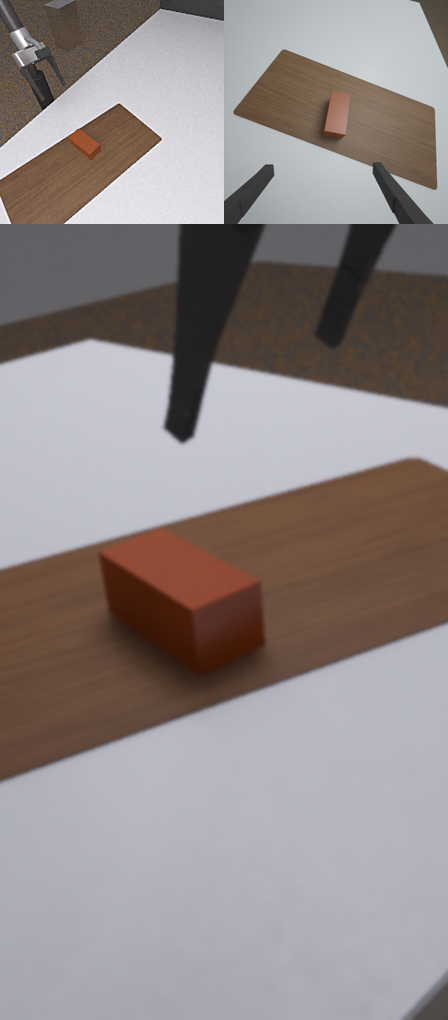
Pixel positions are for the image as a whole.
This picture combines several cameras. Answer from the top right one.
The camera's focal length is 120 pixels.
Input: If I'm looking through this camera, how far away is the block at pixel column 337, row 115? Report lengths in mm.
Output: roughly 291 mm
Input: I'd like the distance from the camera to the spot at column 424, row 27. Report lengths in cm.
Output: roughly 60.9 cm
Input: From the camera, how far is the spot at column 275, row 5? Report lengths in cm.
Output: roughly 48.4 cm
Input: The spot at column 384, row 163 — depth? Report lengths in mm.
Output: roughly 312 mm
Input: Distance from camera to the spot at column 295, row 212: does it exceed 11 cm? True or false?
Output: true
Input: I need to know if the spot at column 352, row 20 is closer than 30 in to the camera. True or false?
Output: true
